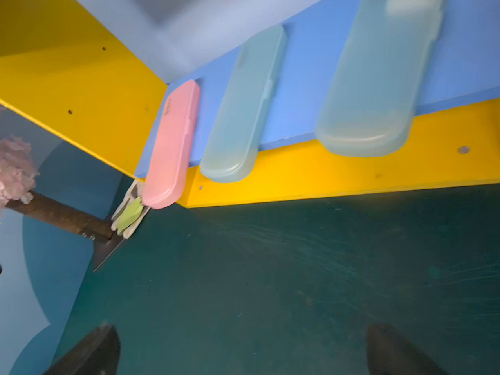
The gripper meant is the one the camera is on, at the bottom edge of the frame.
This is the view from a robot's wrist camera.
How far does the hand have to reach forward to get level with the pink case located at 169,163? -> Close to 29.9 cm.
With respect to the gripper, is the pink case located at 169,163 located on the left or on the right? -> That's left.
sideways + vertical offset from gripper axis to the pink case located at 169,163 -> Move the gripper 10.5 cm to the left and 4.8 cm down.
